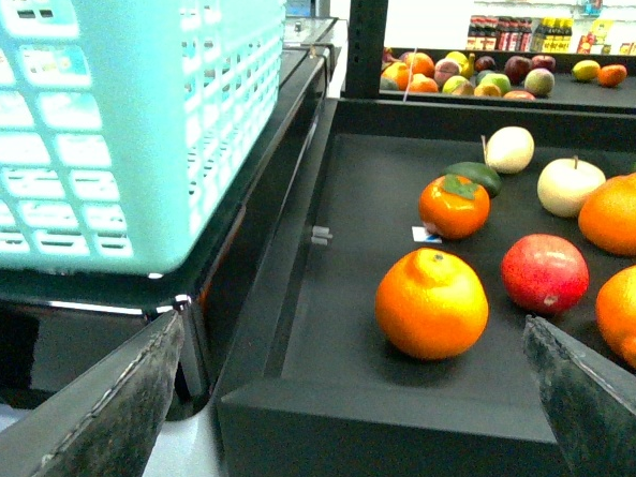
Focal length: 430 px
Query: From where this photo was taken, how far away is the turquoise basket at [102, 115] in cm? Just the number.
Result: 14.2
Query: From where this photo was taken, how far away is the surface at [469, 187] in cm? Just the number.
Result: 55.2
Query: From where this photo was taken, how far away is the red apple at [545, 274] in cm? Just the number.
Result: 39.7
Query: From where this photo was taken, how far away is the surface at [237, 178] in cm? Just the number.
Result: 26.7
